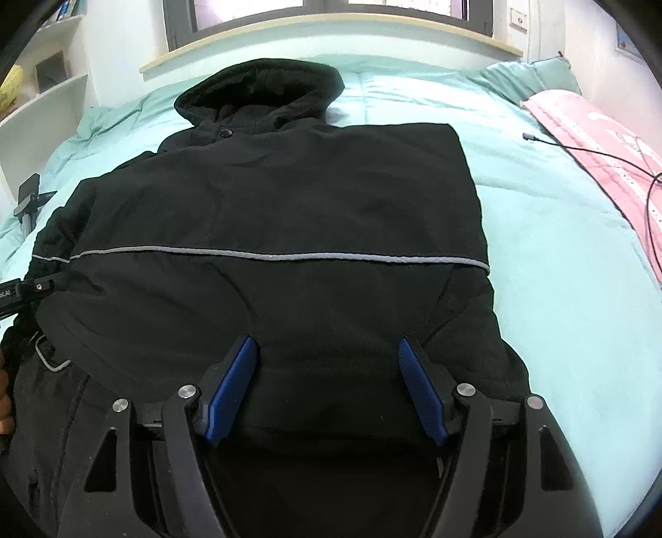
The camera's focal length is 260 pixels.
<question>the spot at pixel (356,80) further from lens than the spot at pixel (514,149)
(a) No
(b) Yes</question>
<answer>(b)</answer>
<question>Camera-to-spot at pixel (132,154) range?
(a) 36 inches
(b) 26 inches
(c) 13 inches
(d) 18 inches</question>
<answer>(c)</answer>
<question>what depth is the spot at pixel (374,291) at
(a) 2 inches
(b) 3 inches
(c) 1 inch
(d) 5 inches</question>
<answer>(d)</answer>
